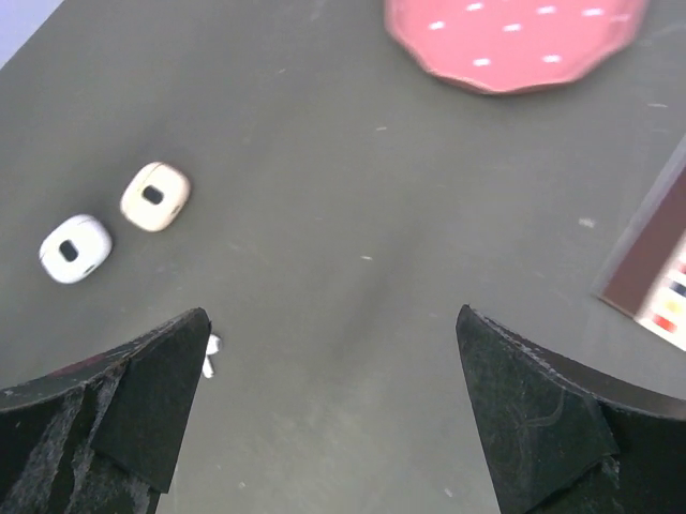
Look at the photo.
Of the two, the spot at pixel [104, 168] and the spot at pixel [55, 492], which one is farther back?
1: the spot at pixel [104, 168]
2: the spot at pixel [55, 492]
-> 1: the spot at pixel [104, 168]
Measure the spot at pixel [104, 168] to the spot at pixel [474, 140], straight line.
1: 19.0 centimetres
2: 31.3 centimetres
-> 2: 31.3 centimetres
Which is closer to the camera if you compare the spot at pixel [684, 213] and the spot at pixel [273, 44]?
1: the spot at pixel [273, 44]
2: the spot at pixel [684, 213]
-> 2: the spot at pixel [684, 213]
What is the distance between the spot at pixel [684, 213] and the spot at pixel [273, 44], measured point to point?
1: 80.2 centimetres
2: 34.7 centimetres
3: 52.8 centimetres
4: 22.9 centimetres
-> 2: 34.7 centimetres
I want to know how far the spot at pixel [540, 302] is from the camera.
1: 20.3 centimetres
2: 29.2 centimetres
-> 2: 29.2 centimetres
